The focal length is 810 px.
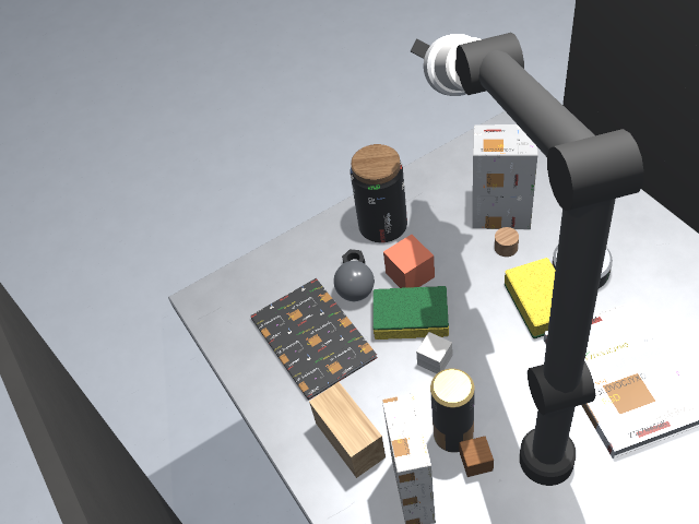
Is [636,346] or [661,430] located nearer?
[661,430]

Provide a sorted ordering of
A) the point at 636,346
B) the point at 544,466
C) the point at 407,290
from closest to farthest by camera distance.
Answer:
1. the point at 544,466
2. the point at 636,346
3. the point at 407,290

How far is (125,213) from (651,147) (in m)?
1.561

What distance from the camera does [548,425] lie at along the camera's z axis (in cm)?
93.1

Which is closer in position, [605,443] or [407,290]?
[605,443]

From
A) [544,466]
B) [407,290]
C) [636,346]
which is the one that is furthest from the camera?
[407,290]

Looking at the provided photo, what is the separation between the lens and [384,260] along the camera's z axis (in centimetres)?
123.5

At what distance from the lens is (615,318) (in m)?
1.143

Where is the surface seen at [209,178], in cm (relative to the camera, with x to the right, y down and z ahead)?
(-42.6, -25.4, 246.9)

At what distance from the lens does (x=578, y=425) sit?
1.074m

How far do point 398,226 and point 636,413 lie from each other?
0.448m

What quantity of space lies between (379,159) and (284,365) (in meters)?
0.332

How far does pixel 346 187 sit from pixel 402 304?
123.2cm

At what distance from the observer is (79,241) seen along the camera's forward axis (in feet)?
7.768

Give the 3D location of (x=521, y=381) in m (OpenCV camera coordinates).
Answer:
(0.237, 0.165, 1.123)

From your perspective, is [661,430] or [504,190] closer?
[661,430]

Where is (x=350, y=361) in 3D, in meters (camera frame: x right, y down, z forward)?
(0.001, 0.143, 1.162)

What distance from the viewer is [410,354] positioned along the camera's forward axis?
1170 mm

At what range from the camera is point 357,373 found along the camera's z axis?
3.803 ft

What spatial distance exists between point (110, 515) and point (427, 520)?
377mm

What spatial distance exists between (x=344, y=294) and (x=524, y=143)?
0.341 m

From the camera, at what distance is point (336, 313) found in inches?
47.85

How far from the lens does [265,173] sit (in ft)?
8.058
